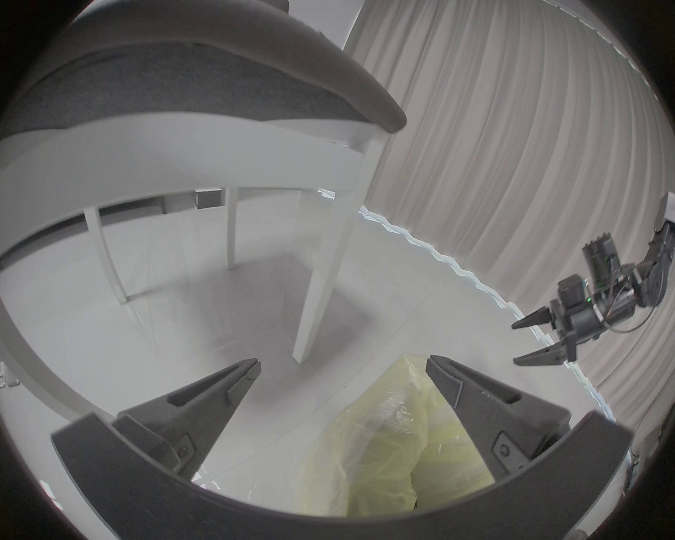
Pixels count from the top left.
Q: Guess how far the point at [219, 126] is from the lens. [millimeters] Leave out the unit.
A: 64
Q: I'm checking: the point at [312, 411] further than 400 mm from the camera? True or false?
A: False
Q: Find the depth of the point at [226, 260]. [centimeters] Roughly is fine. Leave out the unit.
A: 51
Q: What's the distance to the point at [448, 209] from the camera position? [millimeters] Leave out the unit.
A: 1140
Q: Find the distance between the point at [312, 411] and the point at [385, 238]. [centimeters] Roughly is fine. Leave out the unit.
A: 108
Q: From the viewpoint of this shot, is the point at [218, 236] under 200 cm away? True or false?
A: True
